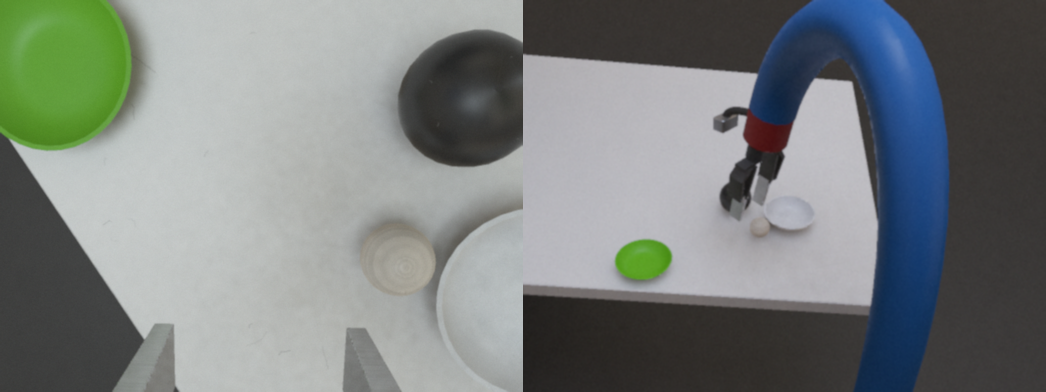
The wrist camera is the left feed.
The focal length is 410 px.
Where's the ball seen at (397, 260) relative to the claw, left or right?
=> Right, I think.
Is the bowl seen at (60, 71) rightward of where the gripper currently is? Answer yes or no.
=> no
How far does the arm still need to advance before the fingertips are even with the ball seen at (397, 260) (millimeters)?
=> I'd say 73 mm.
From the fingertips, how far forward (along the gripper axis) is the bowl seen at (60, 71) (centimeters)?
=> 13.9 cm ahead.
